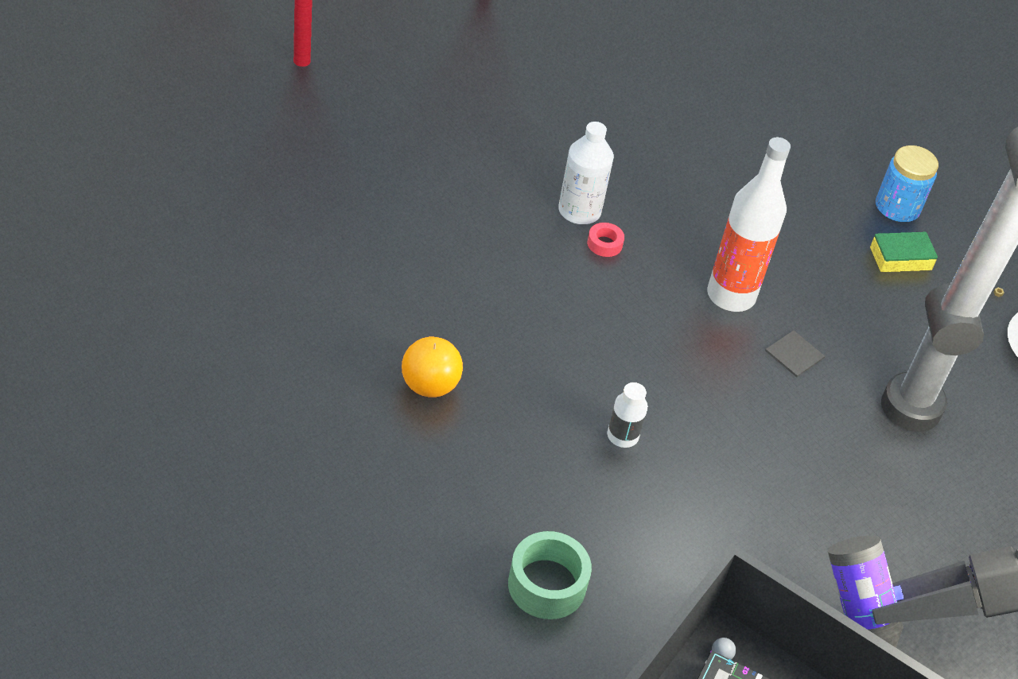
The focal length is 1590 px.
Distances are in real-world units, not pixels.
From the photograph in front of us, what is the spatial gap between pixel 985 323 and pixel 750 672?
30.94 inches

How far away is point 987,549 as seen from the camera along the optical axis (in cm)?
214.9

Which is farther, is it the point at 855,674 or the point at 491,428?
the point at 491,428

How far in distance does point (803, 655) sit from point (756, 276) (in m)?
0.600

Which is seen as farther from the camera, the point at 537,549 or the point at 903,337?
the point at 903,337

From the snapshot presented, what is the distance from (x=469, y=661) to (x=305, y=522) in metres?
0.286

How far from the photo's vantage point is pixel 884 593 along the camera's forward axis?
1.937 m

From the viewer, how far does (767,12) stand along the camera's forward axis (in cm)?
289.4

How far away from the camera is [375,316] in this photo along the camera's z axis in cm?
230.0

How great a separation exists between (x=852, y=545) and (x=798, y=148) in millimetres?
900

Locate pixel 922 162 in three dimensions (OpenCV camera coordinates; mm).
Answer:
(648, -278, 2499)

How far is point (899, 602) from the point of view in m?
1.922

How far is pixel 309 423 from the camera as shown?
2.159m

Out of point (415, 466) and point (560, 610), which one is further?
point (415, 466)

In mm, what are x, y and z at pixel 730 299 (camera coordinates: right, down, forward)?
(330, -60, 2370)

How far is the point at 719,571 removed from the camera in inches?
76.02

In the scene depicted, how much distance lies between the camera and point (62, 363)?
217.7cm

